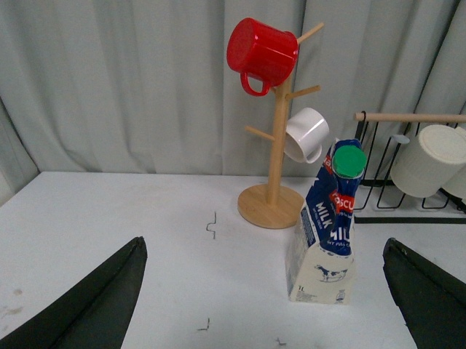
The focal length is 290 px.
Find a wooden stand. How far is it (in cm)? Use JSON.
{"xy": [271, 205], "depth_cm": 52.5}
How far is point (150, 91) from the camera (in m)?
0.503
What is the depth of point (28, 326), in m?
0.062
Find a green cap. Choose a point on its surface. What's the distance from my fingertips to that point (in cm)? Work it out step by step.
Where the fingertips would meet: at (258, 240), depth ≈ 10.2 cm
Green cap: at (348, 161), depth ≈ 27.6 cm
Forward = object depth - fingertip depth = 27.6 - 10.2 = 17.4 cm
Right of the fingertips ≈ 10.1 cm
Down from the fingertips ≈ -3.8 cm
Straight-line distance = sqrt(forward^2 + right^2 + down^2) = sqrt(17.4^2 + 10.1^2 + (-3.8)^2) = 20.5 cm
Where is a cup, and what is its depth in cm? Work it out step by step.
Position in the image: (261, 51)
Opposite edges: (227, 47), (291, 71)
Size in pixels = sqrt((291 - 227)^2 + (71 - 47)^2) = 68 px
Actual size ≈ 9.0 cm
Distance from the camera = focal length * actual size / size in pixels = 290 * 9.0 / 68 = 38.4 cm
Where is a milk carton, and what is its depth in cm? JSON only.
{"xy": [319, 263], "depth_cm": 31.6}
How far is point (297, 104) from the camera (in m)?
0.517
